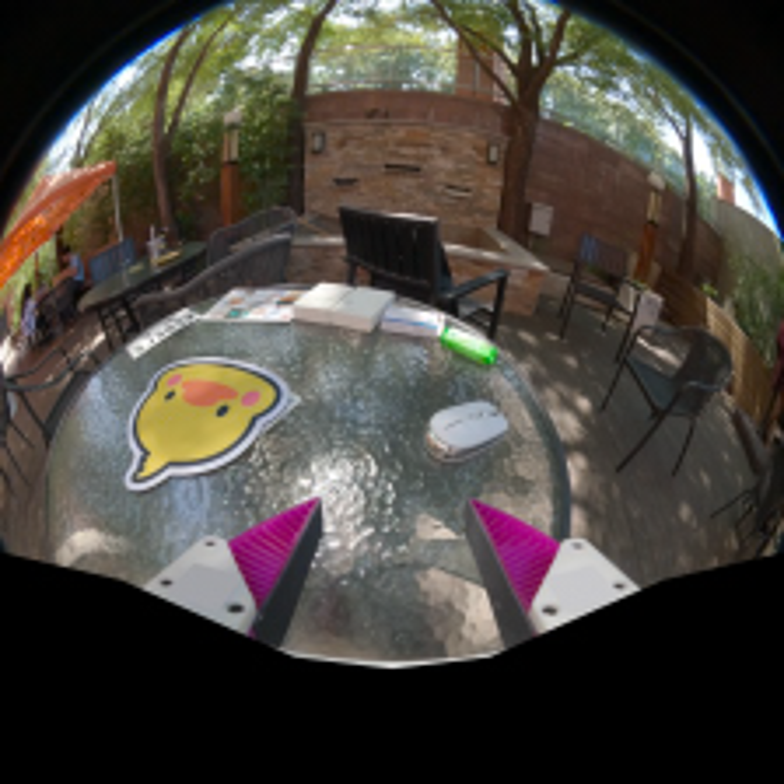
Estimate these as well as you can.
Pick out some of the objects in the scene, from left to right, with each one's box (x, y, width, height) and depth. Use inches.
1. yellow duck mouse pad: [126, 357, 172, 133], 12.8 in
2. black outdoor chair: [133, 234, 157, 95], 32.2 in
3. white box: [294, 284, 60, 38], 20.0 in
4. white box: [329, 287, 67, 45], 20.3 in
5. black outdoor chair: [340, 206, 168, 134], 37.5 in
6. white box: [382, 304, 62, 32], 19.8 in
7. white computer mouse: [427, 402, 81, 60], 12.7 in
8. green highlighter: [441, 326, 56, 38], 17.9 in
9. white box: [528, 539, 112, 95], 2.8 in
10. black outdoor chair: [560, 234, 74, 106], 125.1 in

